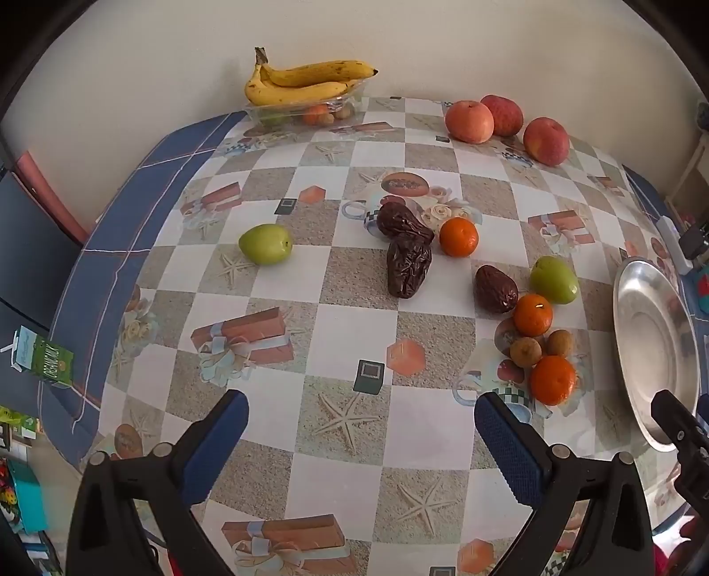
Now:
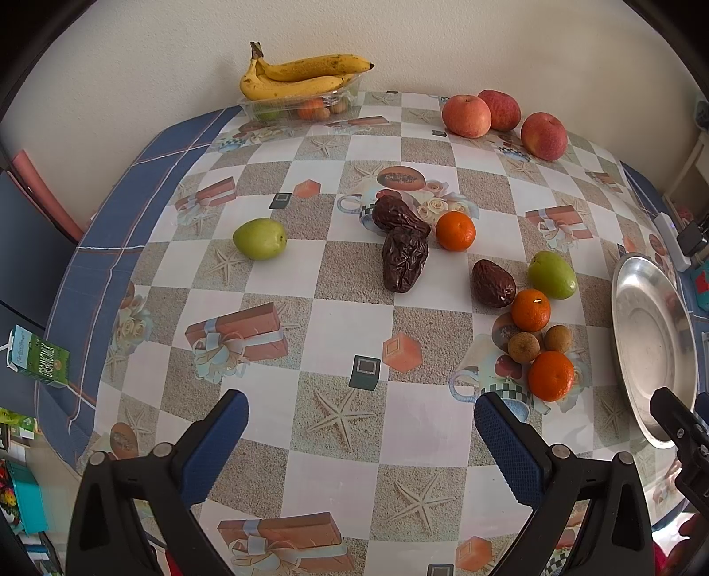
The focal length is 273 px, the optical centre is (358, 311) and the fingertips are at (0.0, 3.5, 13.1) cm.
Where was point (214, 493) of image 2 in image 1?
[218, 494]
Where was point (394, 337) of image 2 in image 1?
[398, 342]
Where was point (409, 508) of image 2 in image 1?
[412, 511]
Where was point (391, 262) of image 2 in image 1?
[395, 268]
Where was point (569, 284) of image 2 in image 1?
[571, 289]
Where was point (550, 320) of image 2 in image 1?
[552, 325]
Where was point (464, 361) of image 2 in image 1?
[467, 365]
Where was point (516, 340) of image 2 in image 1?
[518, 345]
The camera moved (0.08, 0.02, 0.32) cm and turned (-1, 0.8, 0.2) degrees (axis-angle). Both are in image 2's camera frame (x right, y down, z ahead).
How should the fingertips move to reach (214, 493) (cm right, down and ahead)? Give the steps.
Same point in image 1: (218, 494)
Lens distortion: too large to triangulate
Estimated depth ~ 15.5 cm
Right of the camera ~ -11.2 cm
Down from the camera ~ 14.1 cm
Offset = (right, down, depth) - fingertips = (-11.2, 14.1, 15.5) - (0.0, 3.5, 13.1) = (-11.2, 10.6, 2.4) cm
Would closing now pinch that exact spot? no
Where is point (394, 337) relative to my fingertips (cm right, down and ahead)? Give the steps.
Same point in image 1: (398, 342)
Lens distortion: small
Corrected for the turn = (398, 342) rotated by (1, -0.8, -0.2) degrees = (394, 337)
Disparity in x = 394 - 394 = 0 px, too small to triangulate
Estimated depth ~ 20.1 cm
Right of the camera = (x - centre x) * depth / focal length = (394 - 358) * 20.1 / 273 = 2.7 cm
Down from the camera = (y - centre y) * depth / focal length = (337 - 311) * 20.1 / 273 = 1.9 cm
Offset = (right, down, depth) - fingertips = (2.7, 1.9, 20.1) - (0.0, 3.5, 13.1) = (2.7, -1.6, 7.0) cm
Would closing now pinch that exact spot? no
